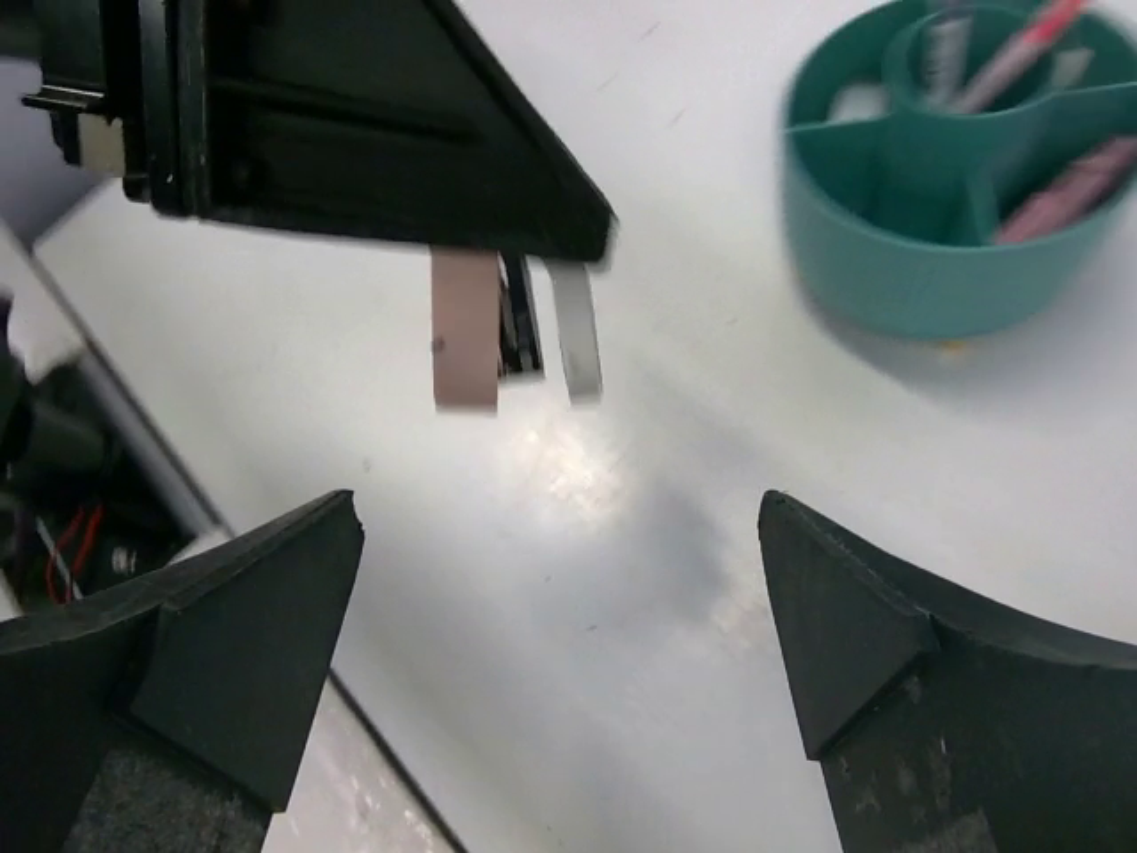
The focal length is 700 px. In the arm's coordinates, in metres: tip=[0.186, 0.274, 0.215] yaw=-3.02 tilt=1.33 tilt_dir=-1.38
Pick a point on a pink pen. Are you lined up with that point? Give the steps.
Pink pen: at (1024, 48)
Where the gripper would land if lowered straight down: (685, 644)
Gap right in the picture ≈ 0.162 m
Gap up in the picture ≈ 0.205 m
Picture right, in the arm's axes = (cos(yaw), sin(yaw)) = (cos(-3.02), sin(-3.02)) = (-0.993, -0.121)
Picture up, in the arm's axes = (-sin(yaw), cos(yaw)) = (0.121, -0.993)
Move = gap right · picture right + gap up · picture up = 0.162 · (-0.993, -0.121) + 0.205 · (0.121, -0.993) = (-0.136, -0.223) m
Target = tip + move = (0.186, 0.274) + (-0.136, -0.223) = (0.050, 0.051) m
Length of the move = √((-0.136)² + (-0.223)²) = 0.261 m
Lined up (within 0.02 m)? 0.261 ≥ 0.02, so no
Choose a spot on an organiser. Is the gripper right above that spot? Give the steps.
Organiser: at (898, 199)
Where the gripper would land if lowered straight down: (685, 644)
Gap right in the picture ≈ 0.117 m
Gap up in the picture ≈ 0.181 m
Picture right, in the arm's axes = (cos(yaw), sin(yaw)) = (cos(-3.02), sin(-3.02)) = (-0.993, -0.121)
Picture up, in the arm's axes = (-sin(yaw), cos(yaw)) = (0.121, -0.993)
Move = gap right · picture right + gap up · picture up = 0.117 · (-0.993, -0.121) + 0.181 · (0.121, -0.993) = (-0.094, -0.194) m
Target = tip + move = (0.186, 0.274) + (-0.094, -0.194) = (0.092, 0.080) m
Length of the move = √((-0.094)² + (-0.194)²) = 0.216 m
Lined up (within 0.02 m)? 0.216 ≥ 0.02, so no
